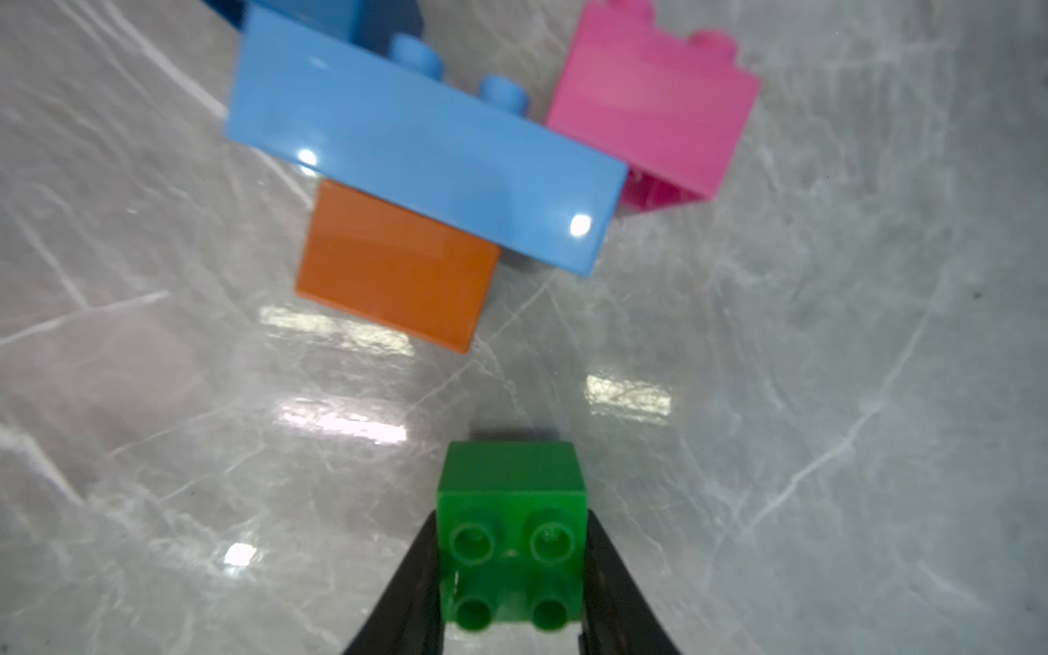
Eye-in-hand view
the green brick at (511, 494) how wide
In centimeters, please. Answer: Roughly 3.1 cm
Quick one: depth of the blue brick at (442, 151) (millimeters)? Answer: Roughly 60 mm
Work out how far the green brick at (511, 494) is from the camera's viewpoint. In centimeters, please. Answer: Roughly 7.5 cm
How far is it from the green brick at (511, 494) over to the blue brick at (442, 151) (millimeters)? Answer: Roughly 62 mm
